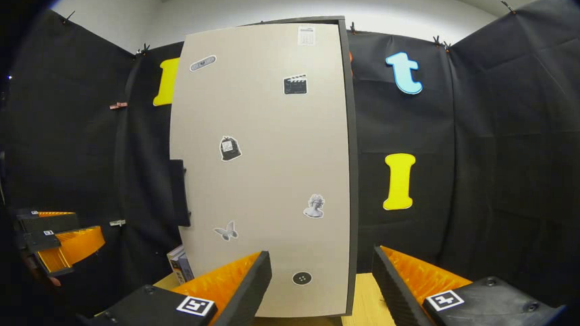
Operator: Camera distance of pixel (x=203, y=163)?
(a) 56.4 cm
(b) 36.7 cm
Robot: b
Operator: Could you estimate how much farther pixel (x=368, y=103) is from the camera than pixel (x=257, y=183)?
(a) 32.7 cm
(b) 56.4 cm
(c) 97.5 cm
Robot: b
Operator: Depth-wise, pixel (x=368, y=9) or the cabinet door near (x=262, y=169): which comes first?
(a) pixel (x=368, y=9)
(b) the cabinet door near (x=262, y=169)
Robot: b
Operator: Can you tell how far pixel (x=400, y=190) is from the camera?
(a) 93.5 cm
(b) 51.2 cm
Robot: a
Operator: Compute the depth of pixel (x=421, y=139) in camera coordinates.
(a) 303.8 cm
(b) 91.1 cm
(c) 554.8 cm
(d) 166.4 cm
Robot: b
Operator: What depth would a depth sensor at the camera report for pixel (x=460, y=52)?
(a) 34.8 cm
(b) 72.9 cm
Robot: b
